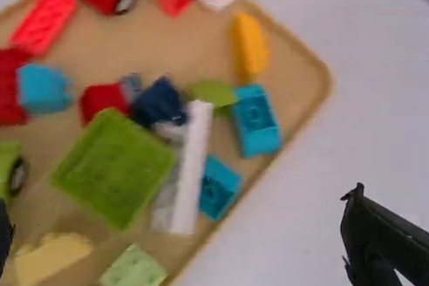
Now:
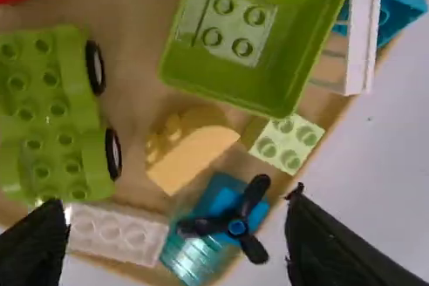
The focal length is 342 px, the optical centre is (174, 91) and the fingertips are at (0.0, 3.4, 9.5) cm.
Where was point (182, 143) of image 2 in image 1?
[49, 243]
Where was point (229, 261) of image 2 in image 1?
out of view
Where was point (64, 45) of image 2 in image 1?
[4, 153]
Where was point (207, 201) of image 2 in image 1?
out of view
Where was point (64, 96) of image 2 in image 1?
out of view
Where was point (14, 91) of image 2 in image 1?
out of view
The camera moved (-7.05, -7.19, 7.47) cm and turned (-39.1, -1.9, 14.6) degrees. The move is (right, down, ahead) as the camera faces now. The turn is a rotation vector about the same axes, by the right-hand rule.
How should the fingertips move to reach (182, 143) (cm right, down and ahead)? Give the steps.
Match in image 1: (49, 243)
Lens distortion: small
With the camera's turn undone = (49, 243) rotated by (39.1, 1.9, -14.6) degrees = (81, 24)
Disparity in y = 24 − 143 = -119 px
Pixels from centre = 24 − 91 = -67 px
Depth = (focal length × move down − pixels from centre × move ahead) ÷ disparity = (342 × (-7.19) − (-67) × 7.47) ÷ (-119) = (-2458.98 − (-500.49)) ÷ (-119) = -1958.49 ÷ (-119) = 16.5 cm
Right of the camera = (x − centre x) × depth ÷ focal length = (182 − 174) × 16.5 ÷ 342 = 0.4 cm
Down from the camera = (y − centre y) × depth ÷ focal length = (143 − 91) × 16.5 ÷ 342 = 2.5 cm
Offset = (right, down, depth) − fingertips = (0.4, 2.5, 16.5) − (0.0, 3.4, 9.5) = (0.4, -0.9, 7.0) cm
Between the fingers? no
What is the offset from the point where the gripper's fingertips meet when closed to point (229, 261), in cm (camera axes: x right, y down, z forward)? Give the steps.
Match in image 1: out of view, so can't triangulate
Depth ≈ 21.9 cm
Right of the camera = (x − centre x) × depth ÷ focal length = (229 − 174) × 21.9 ÷ 342 = 3.5 cm
Down from the camera = (y − centre y) × depth ÷ focal length = (261 − 91) × 21.9 ÷ 342 = 10.9 cm
Offset = (right, down, depth) − fingertips = (3.5, 10.9, 21.9) − (0.0, 3.4, 9.5) = (3.5, 7.5, 12.4) cm
Between the fingers? no
